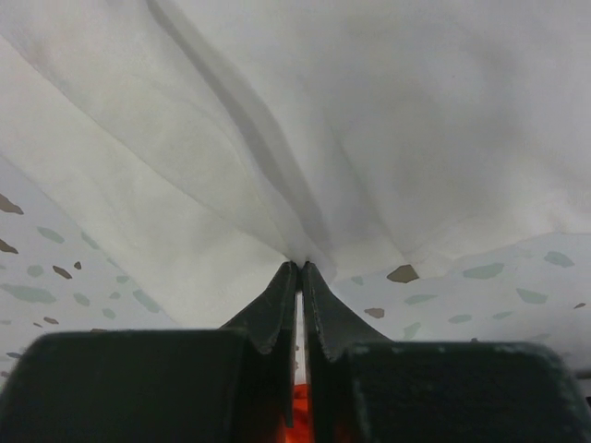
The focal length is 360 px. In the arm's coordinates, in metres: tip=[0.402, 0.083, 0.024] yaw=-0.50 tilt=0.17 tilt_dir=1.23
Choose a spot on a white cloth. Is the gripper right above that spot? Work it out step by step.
White cloth: at (223, 138)
Where the gripper would land: (300, 257)
Error right in the picture ≈ -0.027 m
Error up in the picture ≈ 0.051 m
Picture right, in the arm's axes = (cos(yaw), sin(yaw)) = (cos(-0.50), sin(-0.50)) = (0.878, -0.479)
Picture up, in the arm's axes = (-sin(yaw), cos(yaw)) = (0.479, 0.878)
Move = error right × picture right + error up × picture up = -0.027 × (0.878, -0.479) + 0.051 × (0.479, 0.878) = (0.001, 0.058) m
Goal = tip + move = (0.402, 0.083) + (0.001, 0.058) = (0.403, 0.141) m
Distance to move = √(0.001² + 0.058²) = 0.058 m
Lined up (within 0.02 m)? 0.058 ≥ 0.02, so no
